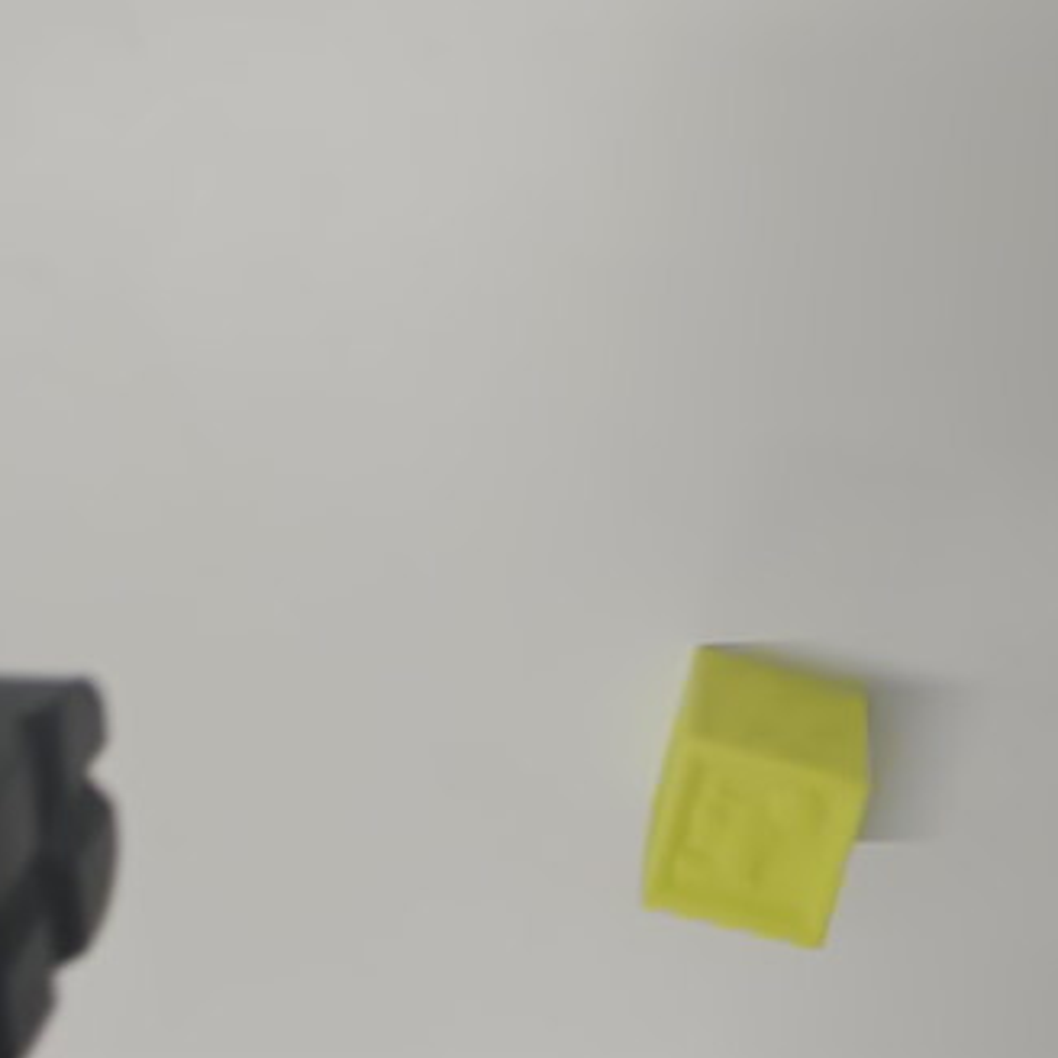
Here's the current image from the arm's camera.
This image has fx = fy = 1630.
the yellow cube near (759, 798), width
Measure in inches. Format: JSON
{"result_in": 2.3}
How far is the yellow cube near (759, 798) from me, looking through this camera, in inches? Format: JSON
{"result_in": 17.9}
